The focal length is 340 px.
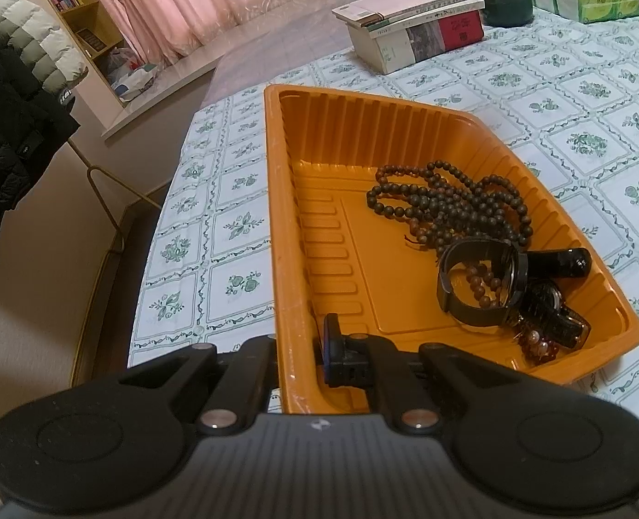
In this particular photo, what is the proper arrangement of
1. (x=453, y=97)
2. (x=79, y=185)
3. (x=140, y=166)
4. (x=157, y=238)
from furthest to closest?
(x=140, y=166) > (x=79, y=185) > (x=157, y=238) > (x=453, y=97)

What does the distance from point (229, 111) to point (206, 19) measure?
153.9 centimetres

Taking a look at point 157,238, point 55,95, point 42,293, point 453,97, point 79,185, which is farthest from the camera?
point 79,185

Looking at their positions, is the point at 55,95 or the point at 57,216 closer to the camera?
the point at 55,95

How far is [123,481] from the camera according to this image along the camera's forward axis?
0.134 ft

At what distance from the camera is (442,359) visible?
8.3 cm

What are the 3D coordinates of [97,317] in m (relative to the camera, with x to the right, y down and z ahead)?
(-0.938, 0.260, 1.226)

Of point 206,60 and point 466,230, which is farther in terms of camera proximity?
point 206,60

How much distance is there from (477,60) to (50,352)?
1486 millimetres

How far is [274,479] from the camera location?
0.047 meters

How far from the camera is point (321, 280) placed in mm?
211

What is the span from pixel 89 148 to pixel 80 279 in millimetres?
604

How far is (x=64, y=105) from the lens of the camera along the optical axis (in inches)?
26.85

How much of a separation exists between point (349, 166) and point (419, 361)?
241 mm

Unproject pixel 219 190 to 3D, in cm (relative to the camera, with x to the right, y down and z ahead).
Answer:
(-14.0, -9.5, 46.0)

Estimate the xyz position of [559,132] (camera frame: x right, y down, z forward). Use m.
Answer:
(0.267, -0.136, 0.292)

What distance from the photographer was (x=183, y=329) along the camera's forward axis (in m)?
0.328

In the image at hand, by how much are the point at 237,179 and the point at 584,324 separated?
17.11 inches

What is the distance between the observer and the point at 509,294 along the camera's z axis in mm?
181

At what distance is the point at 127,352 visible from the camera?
1.106m

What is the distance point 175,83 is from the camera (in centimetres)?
126.5

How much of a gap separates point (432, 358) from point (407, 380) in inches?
0.45
